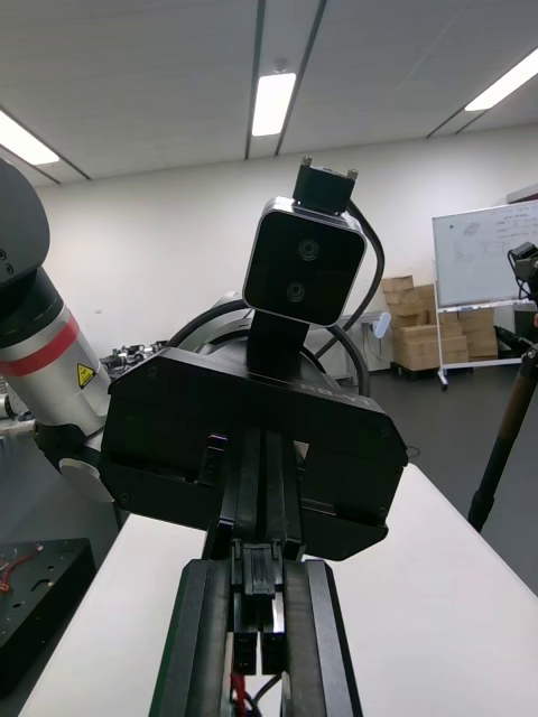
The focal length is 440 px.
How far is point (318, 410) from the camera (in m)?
0.17
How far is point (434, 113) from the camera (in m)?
4.17
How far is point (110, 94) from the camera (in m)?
3.07
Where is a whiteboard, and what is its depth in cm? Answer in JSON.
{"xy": [470, 258], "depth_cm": 408.8}
